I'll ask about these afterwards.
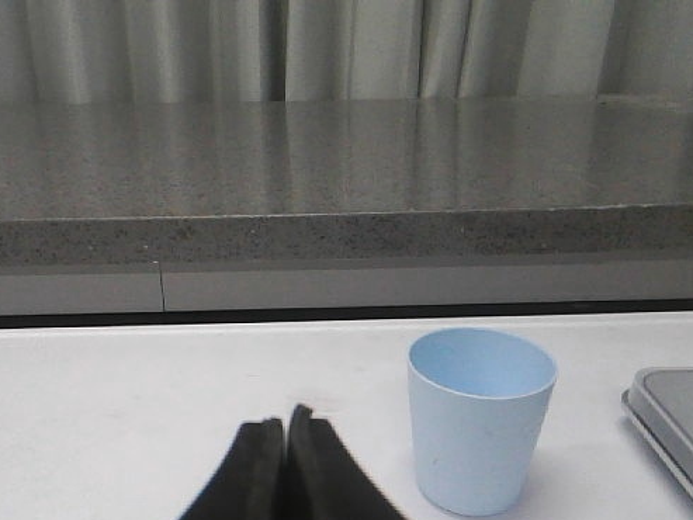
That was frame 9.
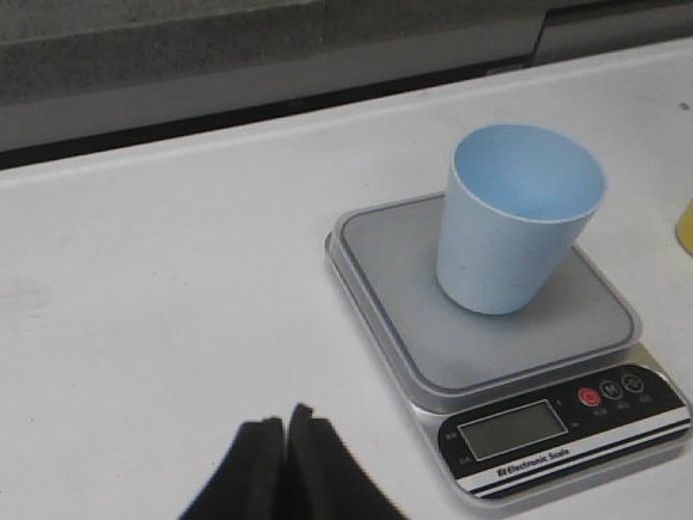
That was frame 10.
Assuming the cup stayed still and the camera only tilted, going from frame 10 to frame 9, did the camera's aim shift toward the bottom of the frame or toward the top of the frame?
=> toward the top of the frame
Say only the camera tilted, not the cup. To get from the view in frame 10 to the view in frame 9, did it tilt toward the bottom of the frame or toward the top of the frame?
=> toward the top of the frame
